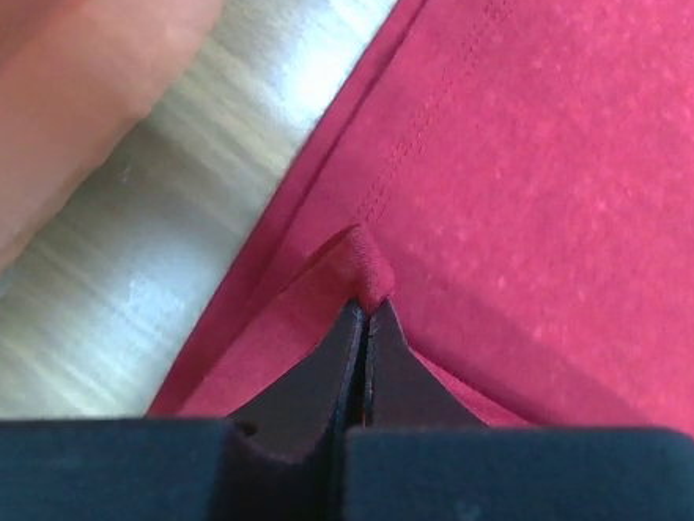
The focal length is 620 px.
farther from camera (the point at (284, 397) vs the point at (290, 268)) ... The point at (290, 268)
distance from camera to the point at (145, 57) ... 18.4 centimeters
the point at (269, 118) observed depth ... 19.3 centimeters
